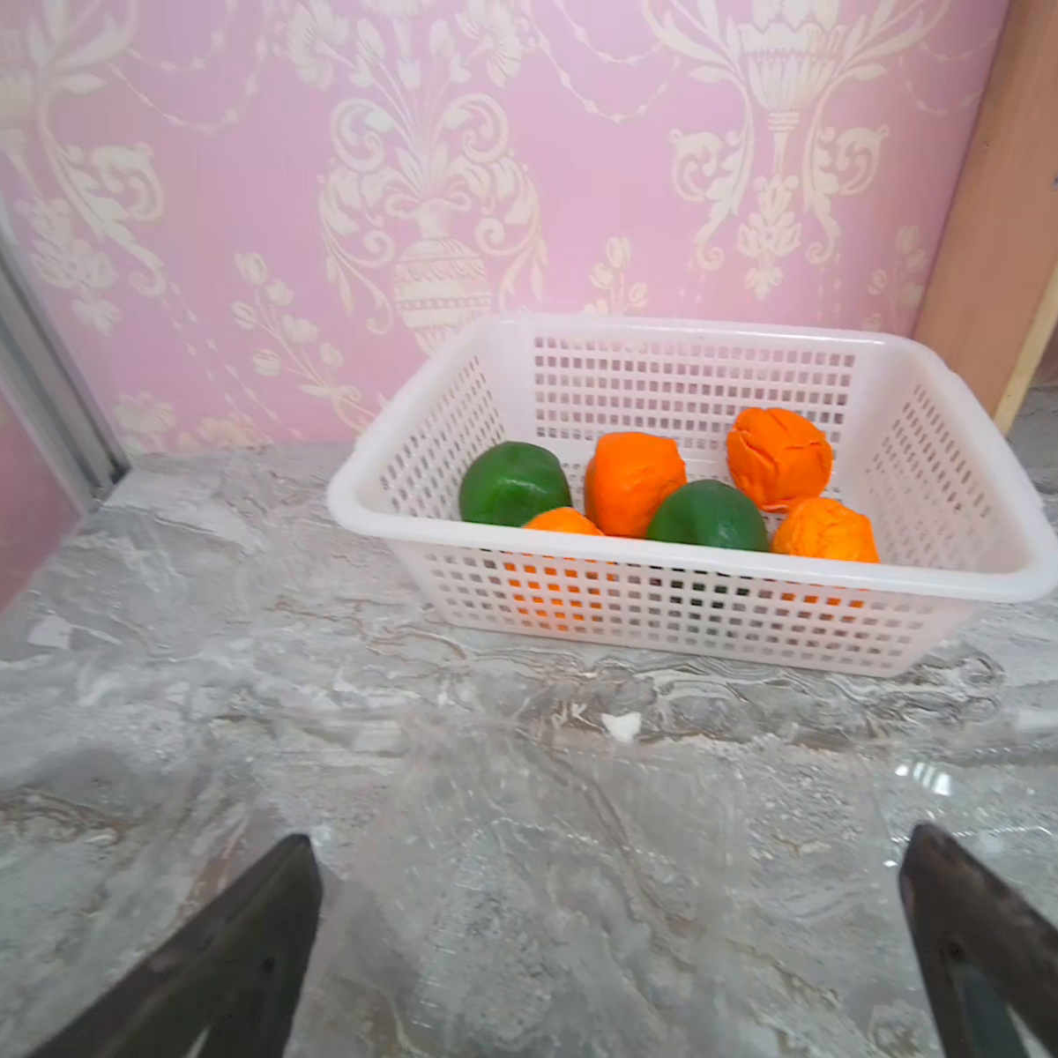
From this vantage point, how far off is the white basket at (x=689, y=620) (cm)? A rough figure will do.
The camera is 32 centimetres from the white basket at (x=689, y=620).
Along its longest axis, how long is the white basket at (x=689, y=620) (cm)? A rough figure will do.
Estimated 35 centimetres.
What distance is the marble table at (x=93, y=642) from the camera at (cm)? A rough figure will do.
Looks like 36 centimetres.
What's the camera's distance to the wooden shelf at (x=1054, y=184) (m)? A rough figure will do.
Around 0.36 metres.
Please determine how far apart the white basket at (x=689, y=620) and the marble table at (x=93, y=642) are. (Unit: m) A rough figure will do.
Close to 0.36 metres.
